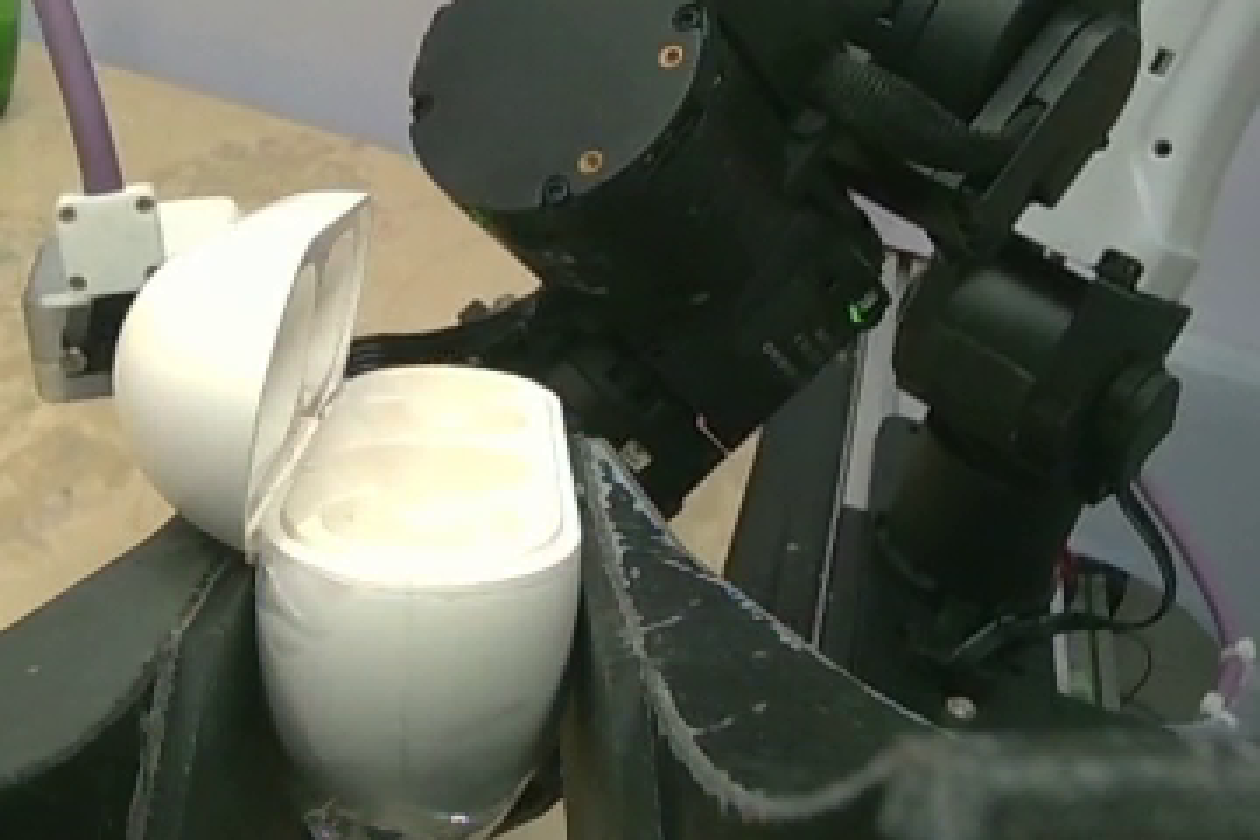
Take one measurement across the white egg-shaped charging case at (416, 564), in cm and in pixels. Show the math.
Actual span ≈ 5.1 cm
Endpoints: (238, 221), (525, 774)
Apparent span = √((525 − 238)² + (774 − 221)²) = 623 px
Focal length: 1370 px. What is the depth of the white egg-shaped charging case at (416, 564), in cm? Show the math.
Depth = focal length × actual span ÷ apparent span = 1370 × 5.1 ÷ 623 = 11.2 cm
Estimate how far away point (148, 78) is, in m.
0.819
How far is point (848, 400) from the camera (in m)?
0.637
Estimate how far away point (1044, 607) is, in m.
0.492
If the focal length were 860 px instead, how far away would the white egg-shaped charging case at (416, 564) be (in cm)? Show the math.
Depth = focal length × actual span ÷ apparent span = 860 × 5.1 ÷ 623 = 7.0 cm
